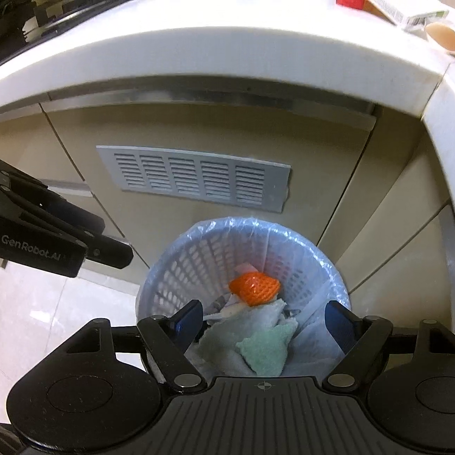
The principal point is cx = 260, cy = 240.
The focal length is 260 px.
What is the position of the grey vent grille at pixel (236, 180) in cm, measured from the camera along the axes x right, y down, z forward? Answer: -2.8, -6.5, 27.4
